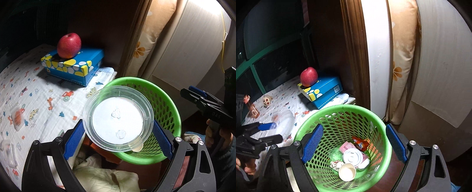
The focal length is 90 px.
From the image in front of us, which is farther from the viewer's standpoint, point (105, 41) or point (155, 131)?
point (105, 41)

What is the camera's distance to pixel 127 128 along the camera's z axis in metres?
0.115

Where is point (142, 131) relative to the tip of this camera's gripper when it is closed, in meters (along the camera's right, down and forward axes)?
(0.032, 0.013, -0.018)

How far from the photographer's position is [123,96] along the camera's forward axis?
132 mm

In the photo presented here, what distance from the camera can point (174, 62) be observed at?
474mm

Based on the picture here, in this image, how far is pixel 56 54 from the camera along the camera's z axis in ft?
0.862

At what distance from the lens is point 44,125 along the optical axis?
184 millimetres

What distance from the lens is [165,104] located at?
300mm

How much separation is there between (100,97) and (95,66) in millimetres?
237

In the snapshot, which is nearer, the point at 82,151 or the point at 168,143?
the point at 168,143

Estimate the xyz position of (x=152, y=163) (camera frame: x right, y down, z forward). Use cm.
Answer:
(7.1, 14.6, 14.5)

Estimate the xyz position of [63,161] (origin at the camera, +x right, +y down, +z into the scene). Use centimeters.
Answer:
(-3.9, 4.7, 4.3)

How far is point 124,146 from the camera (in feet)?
0.341

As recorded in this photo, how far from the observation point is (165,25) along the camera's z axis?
16.78 inches

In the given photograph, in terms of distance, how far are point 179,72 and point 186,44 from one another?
0.668ft

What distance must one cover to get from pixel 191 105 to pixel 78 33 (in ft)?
3.294

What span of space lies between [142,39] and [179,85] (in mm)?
430

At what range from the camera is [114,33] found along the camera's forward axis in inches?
11.09

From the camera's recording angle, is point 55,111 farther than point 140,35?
No

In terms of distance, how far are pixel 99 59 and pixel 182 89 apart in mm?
285

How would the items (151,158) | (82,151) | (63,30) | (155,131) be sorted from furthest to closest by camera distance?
(63,30), (82,151), (151,158), (155,131)

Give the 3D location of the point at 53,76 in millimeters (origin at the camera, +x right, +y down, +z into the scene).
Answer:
(-270, -81, 303)

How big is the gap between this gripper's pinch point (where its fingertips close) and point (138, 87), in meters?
0.220

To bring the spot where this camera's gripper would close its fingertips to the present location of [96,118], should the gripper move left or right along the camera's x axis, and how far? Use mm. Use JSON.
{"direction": "left", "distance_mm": 30}

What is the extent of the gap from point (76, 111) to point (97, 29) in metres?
0.307

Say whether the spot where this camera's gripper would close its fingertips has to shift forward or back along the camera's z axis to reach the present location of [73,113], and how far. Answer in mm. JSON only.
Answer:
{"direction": "forward", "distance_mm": 100}

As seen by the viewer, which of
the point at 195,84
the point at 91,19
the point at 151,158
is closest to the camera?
the point at 151,158
